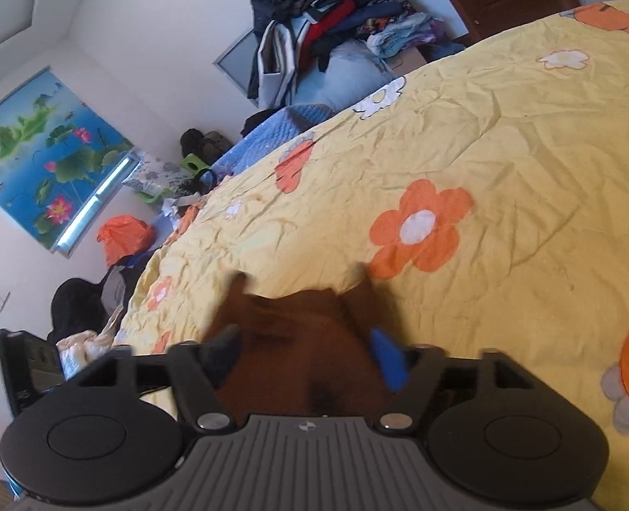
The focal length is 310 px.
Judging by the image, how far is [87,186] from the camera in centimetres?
204.5

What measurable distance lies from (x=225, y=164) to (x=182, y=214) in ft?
0.85

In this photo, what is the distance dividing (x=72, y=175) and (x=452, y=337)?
2830 mm

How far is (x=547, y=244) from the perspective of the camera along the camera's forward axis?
0.15m

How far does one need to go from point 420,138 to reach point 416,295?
19.5 cm

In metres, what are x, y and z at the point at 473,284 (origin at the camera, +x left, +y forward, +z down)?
(-0.102, 0.180, 0.018)

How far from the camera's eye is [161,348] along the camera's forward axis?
1.506 feet

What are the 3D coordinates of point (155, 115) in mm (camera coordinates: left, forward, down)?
(1646, 2711, -1475)

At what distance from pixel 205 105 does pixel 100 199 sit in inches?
52.32

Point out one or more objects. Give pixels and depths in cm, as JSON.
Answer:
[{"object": "orange flower", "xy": [423, 225], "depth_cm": 24.2}, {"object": "yellow bedspread", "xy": [498, 146], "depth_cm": 22.6}]

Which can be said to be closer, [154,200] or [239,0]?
[239,0]

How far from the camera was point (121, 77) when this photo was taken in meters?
2.39

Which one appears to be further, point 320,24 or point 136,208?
point 136,208

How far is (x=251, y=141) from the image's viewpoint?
3.248 ft

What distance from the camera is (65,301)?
0.84 meters

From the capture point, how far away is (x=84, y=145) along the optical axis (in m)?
2.06

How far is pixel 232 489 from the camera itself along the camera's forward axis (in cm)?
3.9

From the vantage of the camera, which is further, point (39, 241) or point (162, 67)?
point (162, 67)
